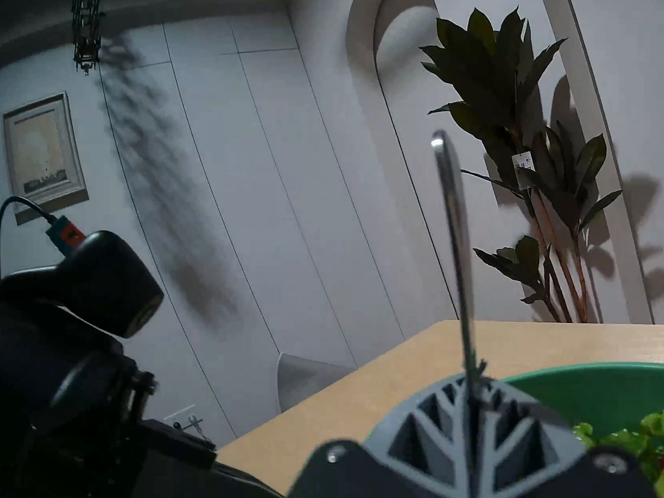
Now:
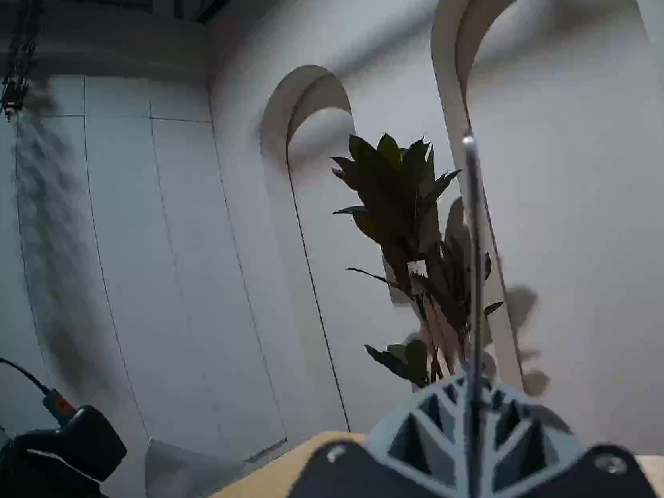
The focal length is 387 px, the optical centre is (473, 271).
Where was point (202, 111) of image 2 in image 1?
[286, 37]
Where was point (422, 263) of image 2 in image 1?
[527, 155]
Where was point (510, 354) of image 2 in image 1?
[629, 251]
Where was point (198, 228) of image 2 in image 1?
[302, 154]
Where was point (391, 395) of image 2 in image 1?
[501, 297]
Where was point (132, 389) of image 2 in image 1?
[259, 309]
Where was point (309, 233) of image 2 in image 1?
[407, 145]
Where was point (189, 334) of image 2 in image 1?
[307, 254]
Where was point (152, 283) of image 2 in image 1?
[266, 210]
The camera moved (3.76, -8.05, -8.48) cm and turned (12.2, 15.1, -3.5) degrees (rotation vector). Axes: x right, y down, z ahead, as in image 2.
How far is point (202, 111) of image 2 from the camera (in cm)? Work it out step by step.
Same point in image 1: (286, 37)
Lens distortion: too large to triangulate
Depth ≈ 228.7 cm
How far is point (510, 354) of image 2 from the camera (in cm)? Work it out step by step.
Same point in image 1: (629, 251)
Lens distortion: small
Without the rotation = (629, 251) rotated by (-12.2, -15.1, 3.5) degrees = (519, 339)
Parallax in y = 339 − 354 = -15 px
Pixels from centre = 339 − 271 = 68 px
Depth = (focal length × move down − pixels from centre × move ahead) ÷ parallax = (387 × (-8.05) − 68 × (-8.48)) ÷ (-15) = (-3115.35 − (-576.64)) ÷ (-15) = -2538.71 ÷ (-15) = 169.2 cm
